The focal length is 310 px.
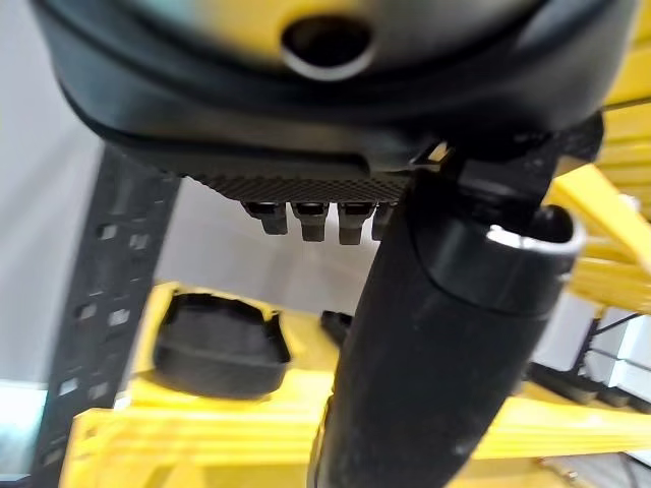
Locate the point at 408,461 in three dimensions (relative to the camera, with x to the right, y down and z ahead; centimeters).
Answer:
(1.6, 4.7, 7.2)

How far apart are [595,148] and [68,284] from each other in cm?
33.0

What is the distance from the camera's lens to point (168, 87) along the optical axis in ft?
0.154

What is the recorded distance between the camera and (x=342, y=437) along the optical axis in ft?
0.261

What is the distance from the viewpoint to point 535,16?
0.040 m

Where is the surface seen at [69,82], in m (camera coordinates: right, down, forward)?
(-0.042, -0.027, 0.048)

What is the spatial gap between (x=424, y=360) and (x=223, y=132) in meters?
0.059

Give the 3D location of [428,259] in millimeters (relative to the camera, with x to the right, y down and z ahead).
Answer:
(18, 1, 61)

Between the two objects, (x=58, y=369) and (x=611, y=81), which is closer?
(x=611, y=81)

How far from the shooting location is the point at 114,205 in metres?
0.246

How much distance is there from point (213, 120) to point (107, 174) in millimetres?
251

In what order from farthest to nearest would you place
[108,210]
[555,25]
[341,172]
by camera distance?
[108,210]
[341,172]
[555,25]

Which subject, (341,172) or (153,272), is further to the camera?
(153,272)

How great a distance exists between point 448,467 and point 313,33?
0.289ft

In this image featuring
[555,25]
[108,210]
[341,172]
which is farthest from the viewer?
[108,210]

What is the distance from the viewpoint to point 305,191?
3.40 inches

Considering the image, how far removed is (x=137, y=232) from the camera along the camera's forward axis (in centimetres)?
25.4

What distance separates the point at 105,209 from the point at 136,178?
0.035 m

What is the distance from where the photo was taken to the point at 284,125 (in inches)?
2.03

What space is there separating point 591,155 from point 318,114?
1.95 inches

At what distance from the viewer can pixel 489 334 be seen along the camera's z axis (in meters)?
0.061

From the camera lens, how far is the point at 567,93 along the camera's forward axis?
0.156ft

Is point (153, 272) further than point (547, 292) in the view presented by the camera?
Yes
